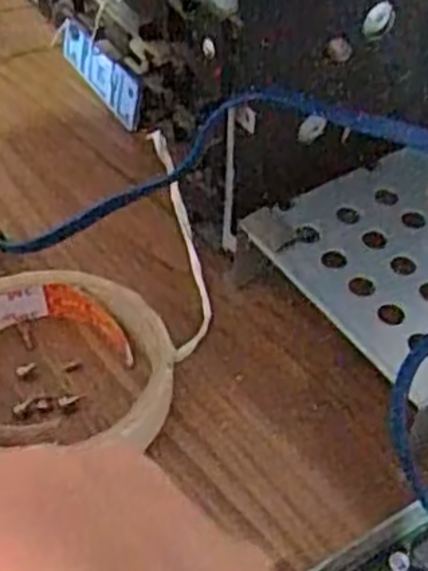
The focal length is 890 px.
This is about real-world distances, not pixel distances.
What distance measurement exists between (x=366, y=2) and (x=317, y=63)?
0.096 feet

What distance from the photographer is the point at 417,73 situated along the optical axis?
0.363 meters

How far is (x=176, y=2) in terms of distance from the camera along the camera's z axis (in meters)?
0.322

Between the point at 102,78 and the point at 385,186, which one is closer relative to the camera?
the point at 385,186

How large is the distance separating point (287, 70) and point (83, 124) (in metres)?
0.155

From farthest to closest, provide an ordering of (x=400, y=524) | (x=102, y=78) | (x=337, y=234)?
(x=102, y=78)
(x=337, y=234)
(x=400, y=524)

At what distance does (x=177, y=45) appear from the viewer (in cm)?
33.7

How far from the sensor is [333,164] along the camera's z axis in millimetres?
366

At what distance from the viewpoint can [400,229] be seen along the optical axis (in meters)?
0.345

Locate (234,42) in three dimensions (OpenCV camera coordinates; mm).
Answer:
(7, -82, 300)

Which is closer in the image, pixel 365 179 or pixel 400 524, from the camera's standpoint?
pixel 400 524

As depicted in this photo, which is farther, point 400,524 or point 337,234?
point 337,234

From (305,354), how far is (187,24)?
131 millimetres

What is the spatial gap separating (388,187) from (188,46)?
0.326ft

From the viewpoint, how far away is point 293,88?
1.073ft

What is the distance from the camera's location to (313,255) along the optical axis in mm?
334

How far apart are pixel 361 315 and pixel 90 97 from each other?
8.35 inches

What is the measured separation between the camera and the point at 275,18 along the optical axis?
0.997 ft

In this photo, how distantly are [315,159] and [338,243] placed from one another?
0.145ft

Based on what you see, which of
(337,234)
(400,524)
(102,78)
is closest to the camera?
(400,524)

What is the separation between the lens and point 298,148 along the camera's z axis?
0.357m

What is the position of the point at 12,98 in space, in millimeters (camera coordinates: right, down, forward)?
(-104, -96, 464)

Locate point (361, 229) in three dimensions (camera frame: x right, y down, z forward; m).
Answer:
(0.057, -0.022, 0.344)
